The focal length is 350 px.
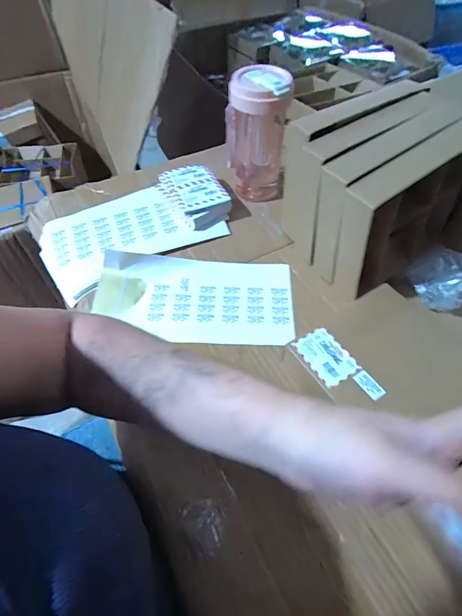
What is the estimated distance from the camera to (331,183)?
1.267 ft

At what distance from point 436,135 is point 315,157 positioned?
0.138 metres

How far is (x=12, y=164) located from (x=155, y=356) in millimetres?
1040

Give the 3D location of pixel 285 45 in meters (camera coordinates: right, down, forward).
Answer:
(0.192, -0.917, 1.232)

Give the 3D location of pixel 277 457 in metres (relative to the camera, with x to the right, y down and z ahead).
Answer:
(0.028, 0.091, 0.215)

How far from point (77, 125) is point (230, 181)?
0.835 metres

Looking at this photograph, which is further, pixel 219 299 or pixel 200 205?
pixel 200 205

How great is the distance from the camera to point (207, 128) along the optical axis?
129.8cm

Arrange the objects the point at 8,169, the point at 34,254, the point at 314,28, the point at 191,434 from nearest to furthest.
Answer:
the point at 191,434 → the point at 34,254 → the point at 8,169 → the point at 314,28

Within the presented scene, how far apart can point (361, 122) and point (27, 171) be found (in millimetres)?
977

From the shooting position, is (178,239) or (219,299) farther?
(178,239)

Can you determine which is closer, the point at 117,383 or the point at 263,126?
the point at 117,383

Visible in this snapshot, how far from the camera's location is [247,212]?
22.24 inches

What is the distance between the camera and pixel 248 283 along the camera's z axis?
1.647 ft

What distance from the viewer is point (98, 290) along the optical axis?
0.484 m

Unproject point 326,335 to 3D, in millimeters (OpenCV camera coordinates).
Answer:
(109, 31, 401)

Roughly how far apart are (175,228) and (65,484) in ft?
1.346

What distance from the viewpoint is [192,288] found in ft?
1.627

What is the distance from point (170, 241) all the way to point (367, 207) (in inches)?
11.63

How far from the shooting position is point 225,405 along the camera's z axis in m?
0.235

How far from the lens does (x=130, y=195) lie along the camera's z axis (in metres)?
0.591

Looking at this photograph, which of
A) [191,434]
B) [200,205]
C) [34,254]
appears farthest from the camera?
[34,254]

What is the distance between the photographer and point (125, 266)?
49.8 centimetres
